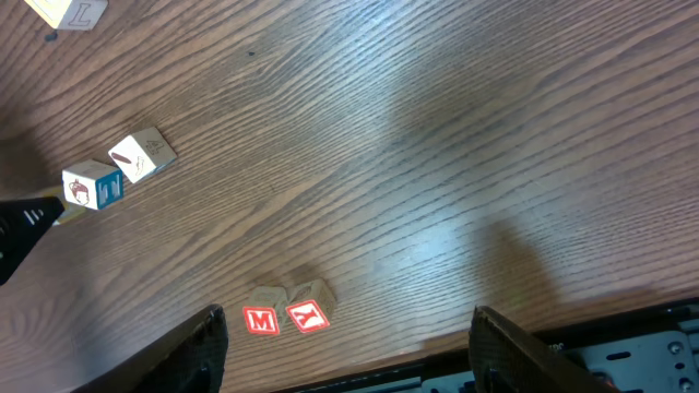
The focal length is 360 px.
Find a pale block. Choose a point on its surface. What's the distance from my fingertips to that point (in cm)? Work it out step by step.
Where the fingertips would meet: at (345, 325), depth ≈ 9.5 cm
Pale block: at (311, 304), depth ≈ 29.9 cm
Ahead = object depth - fingertip depth = 29.9 - 9.5 = 20.4 cm
Right of the fingertips ≈ -2.9 cm
Down from the fingertips ≈ 5.7 cm
Distance = √(ahead² + right² + down²) = √(20.4² + (-2.9)² + 5.7²) = 21.4 cm
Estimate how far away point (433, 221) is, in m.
0.279
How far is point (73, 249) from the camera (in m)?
0.367
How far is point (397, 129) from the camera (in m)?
0.256
